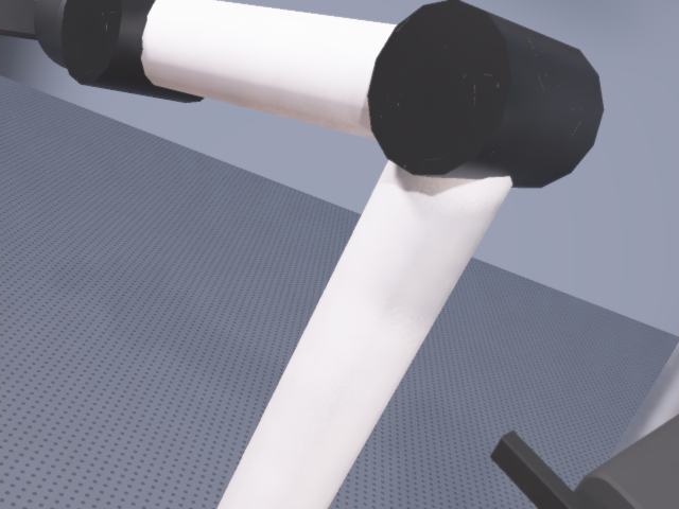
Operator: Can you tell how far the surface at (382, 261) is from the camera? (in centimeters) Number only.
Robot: 37.7
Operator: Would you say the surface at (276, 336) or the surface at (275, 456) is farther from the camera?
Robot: surface at (276, 336)
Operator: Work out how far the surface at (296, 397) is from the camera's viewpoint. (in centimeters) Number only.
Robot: 41.6
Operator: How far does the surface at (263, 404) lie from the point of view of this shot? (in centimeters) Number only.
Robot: 243.6
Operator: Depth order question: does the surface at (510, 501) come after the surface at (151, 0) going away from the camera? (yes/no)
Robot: yes
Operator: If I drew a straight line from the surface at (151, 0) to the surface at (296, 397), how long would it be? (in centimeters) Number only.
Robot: 25.8
